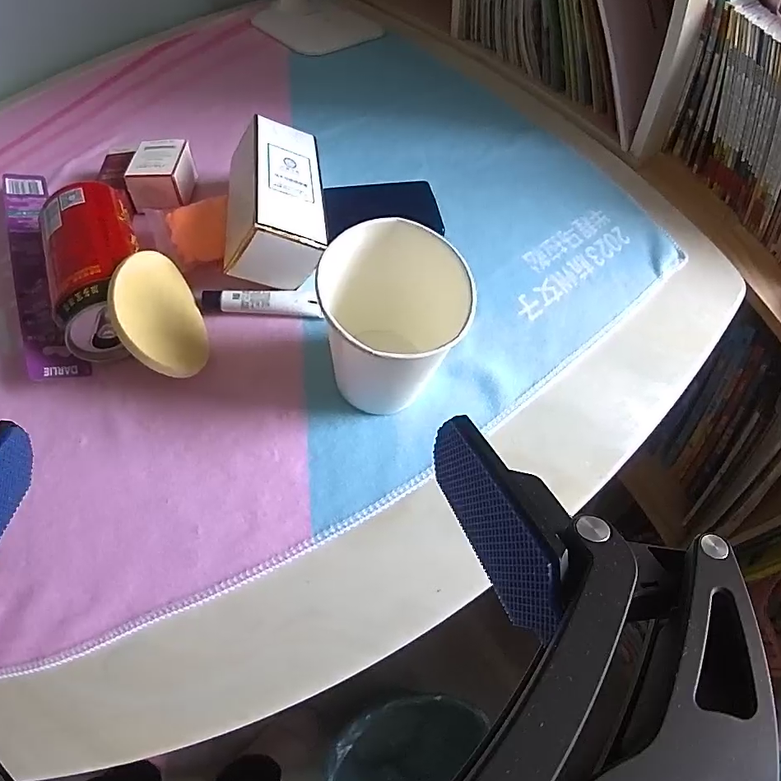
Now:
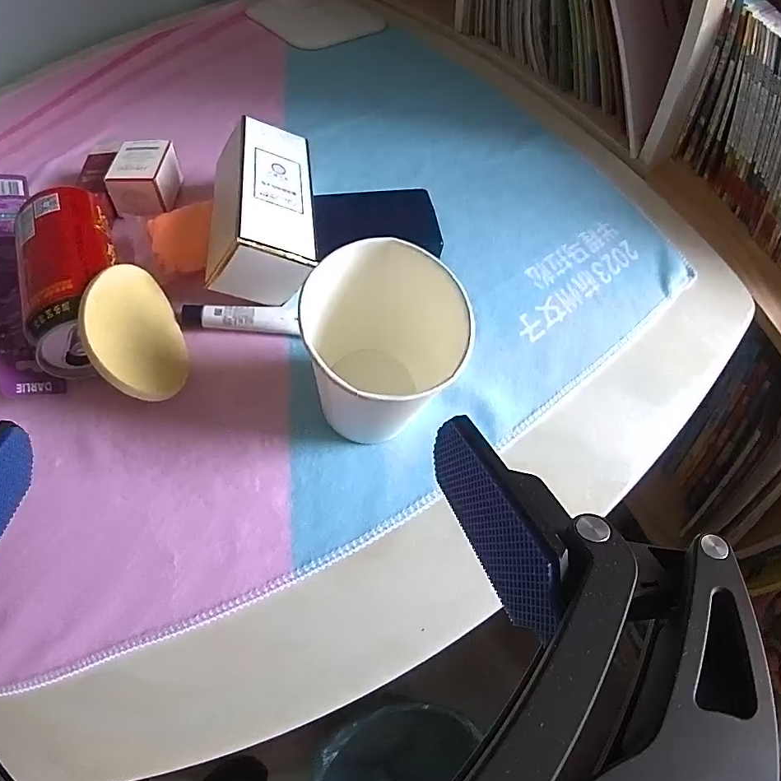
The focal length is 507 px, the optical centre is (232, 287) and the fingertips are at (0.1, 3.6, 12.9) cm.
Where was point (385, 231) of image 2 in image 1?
[392, 213]
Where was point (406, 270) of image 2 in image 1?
[413, 246]
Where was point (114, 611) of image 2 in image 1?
[139, 582]
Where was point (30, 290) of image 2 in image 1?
[58, 277]
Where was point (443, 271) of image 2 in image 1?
[447, 246]
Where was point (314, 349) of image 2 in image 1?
[332, 316]
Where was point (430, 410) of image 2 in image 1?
[437, 380]
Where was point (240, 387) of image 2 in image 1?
[258, 366]
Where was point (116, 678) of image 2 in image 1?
[140, 650]
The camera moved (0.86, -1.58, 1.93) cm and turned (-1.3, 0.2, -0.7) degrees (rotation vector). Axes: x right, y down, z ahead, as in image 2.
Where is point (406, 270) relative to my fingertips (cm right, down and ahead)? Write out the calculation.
Same point in image 1: (413, 246)
Lens distortion: small
Without the rotation = (413, 246) rotated by (1.3, -0.2, 0.7) degrees = (412, 237)
Shift in y = 237 - 270 = -33 px
Pixels from centre = 237 - 287 = -50 px
Depth = (focal length * move down - pixels from centre * move ahead) / shift = (507 * (-1.58) - (-50) * 1.93) / (-33) = (-801.06 - (-96.5)) / (-33) = -704.56 / (-33) = 21.4 cm
Right of the camera ~ 7.7 cm
Down from the camera ~ -0.8 cm
From the fingertips = (right, down, depth) - fingertips = (7.7, -0.8, 21.4) - (0.1, 3.6, 12.9) = (7.6, -4.4, 8.5) cm
Between the fingers? no
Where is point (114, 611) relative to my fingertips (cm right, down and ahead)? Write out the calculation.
Same point in image 1: (139, 582)
Lens distortion: too large to triangulate
Estimated depth ~ 21.3 cm
Right of the camera ~ -5.9 cm
Down from the camera ~ 16.4 cm
From the fingertips = (right, down, depth) - fingertips = (-5.9, 16.4, 21.3) - (0.1, 3.6, 12.9) = (-6.0, 12.8, 8.4) cm
Between the fingers? no
